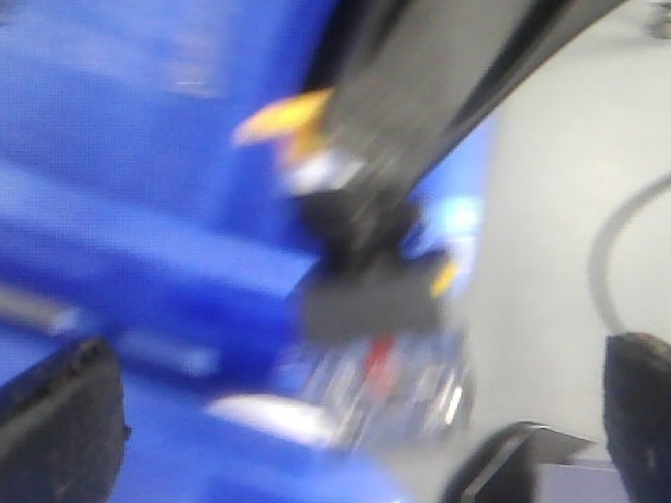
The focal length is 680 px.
Query: the camera and the point at column 195, row 52 less than 80 cm apart? Write 1 for yes and 0 for no.
Result: 1
Query: i need the depth for the point at column 78, row 488
Round it.
Result: 10 cm
Query: Tell me how far into the scene the point at column 519, row 375 sits, measured from the camera. Round it.
Result: 121 cm
Query: Tell me how far into the scene the point at column 158, row 206 sits, measured from the camera. Round it.
Result: 39 cm
